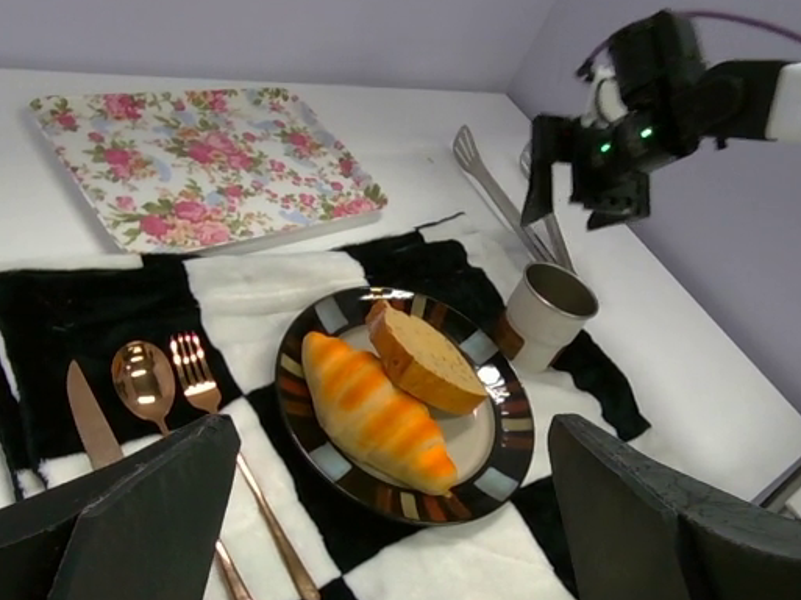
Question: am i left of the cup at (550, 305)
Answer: yep

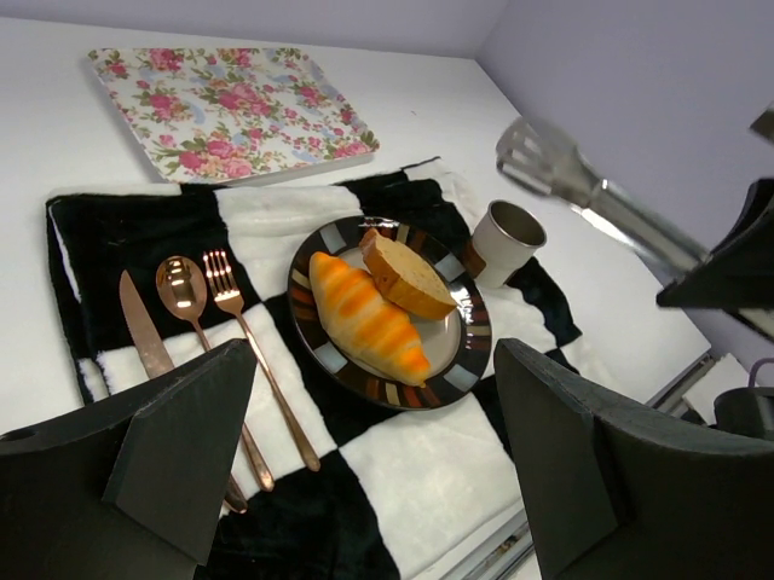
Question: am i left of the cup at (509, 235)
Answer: yep

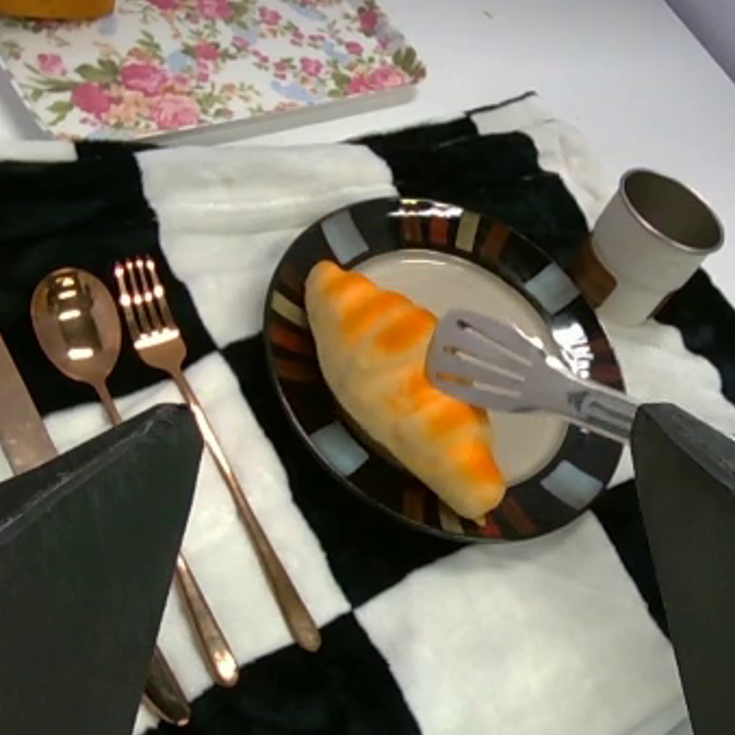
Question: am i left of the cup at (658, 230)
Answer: yep

